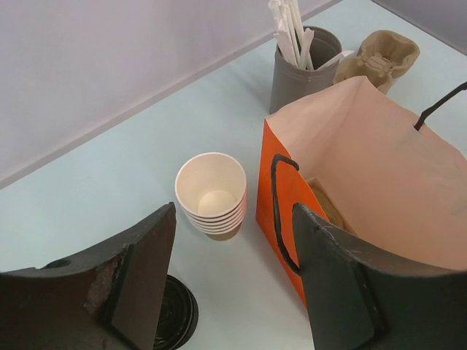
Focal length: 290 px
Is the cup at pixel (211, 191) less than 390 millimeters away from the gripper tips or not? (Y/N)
Y.
